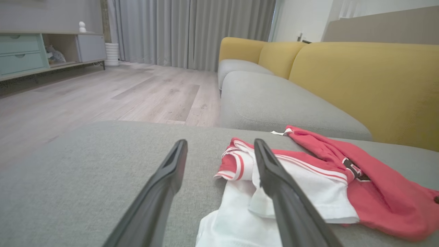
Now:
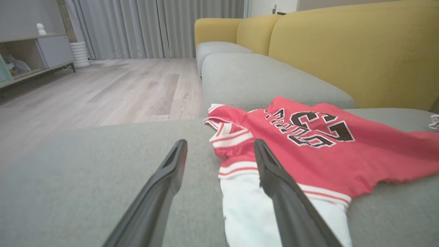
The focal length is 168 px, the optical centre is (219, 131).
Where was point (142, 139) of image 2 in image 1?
[170, 137]
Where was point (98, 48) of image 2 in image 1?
[129, 51]
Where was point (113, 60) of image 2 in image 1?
[140, 64]
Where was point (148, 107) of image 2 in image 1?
[167, 111]
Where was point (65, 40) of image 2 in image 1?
[101, 40]
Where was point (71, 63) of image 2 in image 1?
[102, 61]
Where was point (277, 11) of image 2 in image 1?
[302, 39]
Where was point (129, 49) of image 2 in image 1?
[157, 56]
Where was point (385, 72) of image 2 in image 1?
[405, 110]
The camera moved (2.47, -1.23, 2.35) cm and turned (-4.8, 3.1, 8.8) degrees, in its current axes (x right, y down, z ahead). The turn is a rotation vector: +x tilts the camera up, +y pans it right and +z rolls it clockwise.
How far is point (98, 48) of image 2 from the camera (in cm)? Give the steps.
Same point in image 1: (129, 51)
Lens distortion: small
With the camera's turn undone = (129, 51) rotated by (4.8, -3.1, -8.8) degrees = (99, 47)
Disparity in x = 99 − 98 = 1 px, too small to triangulate
Depth by eye ≈ 297.2 cm
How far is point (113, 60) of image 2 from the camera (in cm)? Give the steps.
Same point in image 1: (140, 64)
Lens distortion: small
With the camera's turn undone = (140, 64) rotated by (4.8, -3.1, -8.8) degrees = (114, 60)
Disparity in x = 114 − 113 = 1 px, too small to triangulate
Depth by eye ≈ 297.0 cm
